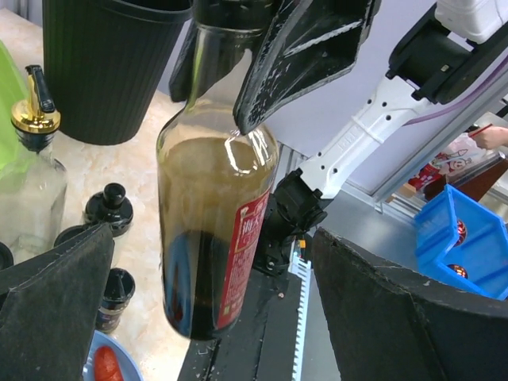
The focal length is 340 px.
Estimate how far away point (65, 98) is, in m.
0.570
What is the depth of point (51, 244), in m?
0.372
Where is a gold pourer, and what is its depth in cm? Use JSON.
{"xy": [36, 117], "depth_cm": 25.8}
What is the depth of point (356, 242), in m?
0.736
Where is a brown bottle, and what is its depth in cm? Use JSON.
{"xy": [218, 163], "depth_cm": 16.0}
